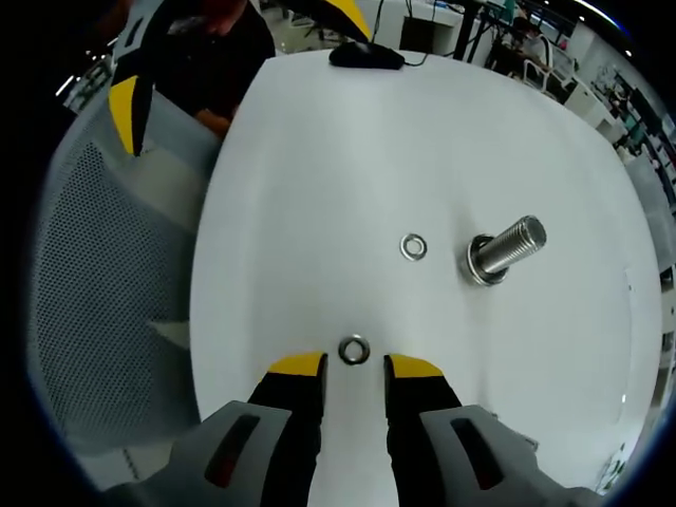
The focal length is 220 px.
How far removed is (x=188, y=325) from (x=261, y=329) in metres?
0.077

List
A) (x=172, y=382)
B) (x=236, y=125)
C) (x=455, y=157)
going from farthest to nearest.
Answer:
(x=236, y=125) → (x=455, y=157) → (x=172, y=382)

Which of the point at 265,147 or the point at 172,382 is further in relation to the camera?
the point at 265,147

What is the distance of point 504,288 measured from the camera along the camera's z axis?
13.9 cm

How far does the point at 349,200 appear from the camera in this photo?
16.4 centimetres

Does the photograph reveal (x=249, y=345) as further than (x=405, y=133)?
No

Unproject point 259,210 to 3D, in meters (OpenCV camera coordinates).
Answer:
(-0.068, -0.038, 0.165)

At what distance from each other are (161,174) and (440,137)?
275 mm

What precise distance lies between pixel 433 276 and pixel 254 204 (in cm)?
14.7

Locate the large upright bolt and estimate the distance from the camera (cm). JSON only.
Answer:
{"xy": [506, 248], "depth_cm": 10.0}

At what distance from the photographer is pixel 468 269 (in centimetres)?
14.4

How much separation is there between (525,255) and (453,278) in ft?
0.190

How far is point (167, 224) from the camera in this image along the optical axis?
0.502ft

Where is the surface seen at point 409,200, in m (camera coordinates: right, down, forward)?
(0.049, -0.045, 0.163)

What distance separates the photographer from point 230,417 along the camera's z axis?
0.051 m

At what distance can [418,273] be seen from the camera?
5.74 inches

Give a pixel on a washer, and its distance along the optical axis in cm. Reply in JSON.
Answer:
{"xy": [354, 350], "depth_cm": 13.2}

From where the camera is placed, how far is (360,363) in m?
0.129

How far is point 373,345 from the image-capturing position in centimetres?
13.2
